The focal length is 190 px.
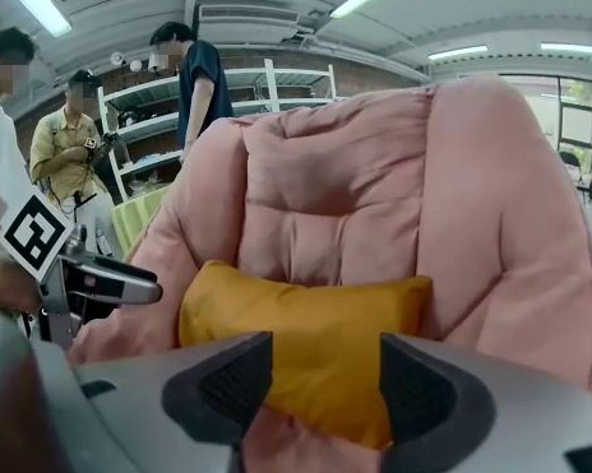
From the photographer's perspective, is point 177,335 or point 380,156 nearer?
point 380,156

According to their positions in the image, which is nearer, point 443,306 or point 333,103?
point 443,306

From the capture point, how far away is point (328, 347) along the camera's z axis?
165mm

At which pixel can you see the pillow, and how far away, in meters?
[310,342], 0.173 meters

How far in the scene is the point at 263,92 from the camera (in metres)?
2.45

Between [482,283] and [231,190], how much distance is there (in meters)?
0.43

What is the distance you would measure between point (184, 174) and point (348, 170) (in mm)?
334

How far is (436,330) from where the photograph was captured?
172 mm

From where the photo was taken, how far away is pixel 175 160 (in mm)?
2071

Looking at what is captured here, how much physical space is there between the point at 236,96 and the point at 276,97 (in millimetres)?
697

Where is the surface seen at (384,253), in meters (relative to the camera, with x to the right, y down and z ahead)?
(0.123, 0.023, 0.250)

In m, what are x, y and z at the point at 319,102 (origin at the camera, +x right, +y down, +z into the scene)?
(0.281, -1.874, 2.370)

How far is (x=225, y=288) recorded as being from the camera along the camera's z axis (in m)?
0.27

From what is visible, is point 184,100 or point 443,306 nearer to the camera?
point 443,306

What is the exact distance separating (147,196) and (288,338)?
1.08m

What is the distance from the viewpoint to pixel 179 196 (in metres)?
0.36

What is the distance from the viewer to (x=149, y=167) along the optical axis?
6.119ft

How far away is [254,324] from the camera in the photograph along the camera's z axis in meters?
0.21
